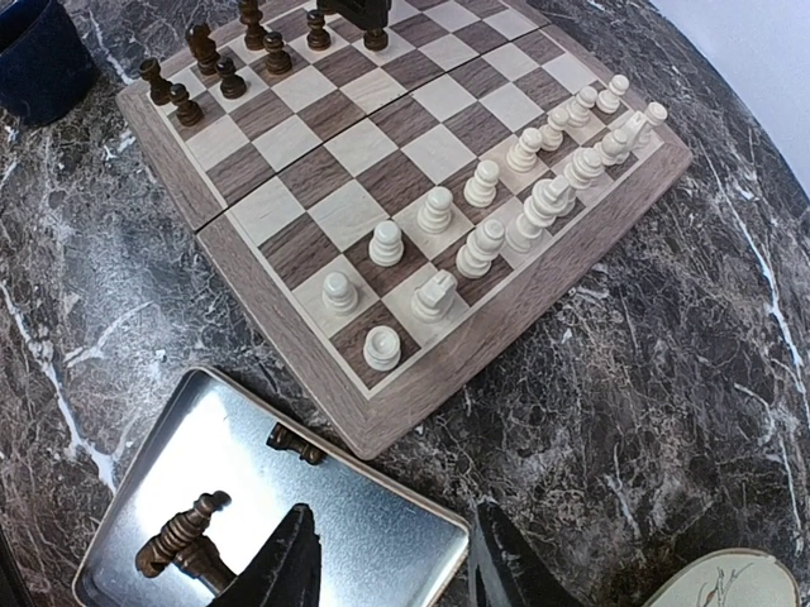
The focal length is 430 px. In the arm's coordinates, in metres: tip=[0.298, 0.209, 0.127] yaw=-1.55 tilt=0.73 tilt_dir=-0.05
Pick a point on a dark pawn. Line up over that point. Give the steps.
Dark pawn: pixel (149, 68)
Where the gripper would land: (382, 476)
Offset right in the image: about -0.141 m
Offset up in the image: about 0.217 m
Image right, in the arm's axes = (cos(yaw), sin(yaw)) = (cos(-1.55), sin(-1.55)) = (0.021, -1.000)
Image up, in the arm's axes = (-sin(yaw), cos(yaw)) = (1.000, 0.021)
Move = offset right * image right + offset up * image up = -0.141 * (0.021, -1.000) + 0.217 * (1.000, 0.021) = (0.214, 0.146) m
Goal = tip + move = (0.298, 0.209) + (0.214, 0.146) = (0.512, 0.355) m
Length of the move = sqrt(0.214^2 + 0.146^2) = 0.259 m
Lined up before the move (within 0.02 m)? 0.259 >= 0.02, so no
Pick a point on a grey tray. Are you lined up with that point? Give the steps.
Grey tray: pixel (395, 546)
Where the gripper would land: (382, 476)
Offset right in the image: about 0.007 m
Offset up in the image: about -0.038 m
Image right, in the arm's axes = (cos(yaw), sin(yaw)) = (cos(-1.55), sin(-1.55)) = (0.021, -1.000)
Image up, in the arm's axes = (-sin(yaw), cos(yaw)) = (1.000, 0.021)
Move = offset right * image right + offset up * image up = 0.007 * (0.021, -1.000) + (-0.038) * (1.000, 0.021) = (-0.038, -0.008) m
Goal = tip + move = (0.298, 0.209) + (-0.038, -0.008) = (0.260, 0.201) m
Length of the move = sqrt((-0.038)^2 + (-0.008)^2) = 0.039 m
Lined up (within 0.02 m)? 0.039 >= 0.02, so no
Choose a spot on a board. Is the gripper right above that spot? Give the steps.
Board: pixel (333, 146)
Where the gripper would land: (382, 476)
Offset right in the image: about -0.026 m
Offset up in the image: about 0.170 m
Image right, in the arm's axes = (cos(yaw), sin(yaw)) = (cos(-1.55), sin(-1.55)) = (0.021, -1.000)
Image up, in the arm's axes = (-sin(yaw), cos(yaw)) = (1.000, 0.021)
Move = offset right * image right + offset up * image up = -0.026 * (0.021, -1.000) + 0.170 * (1.000, 0.021) = (0.169, 0.030) m
Goal = tip + move = (0.298, 0.209) + (0.169, 0.030) = (0.467, 0.239) m
Length of the move = sqrt(0.169^2 + 0.030^2) = 0.172 m
Lined up (within 0.02 m)? 0.172 >= 0.02, so no
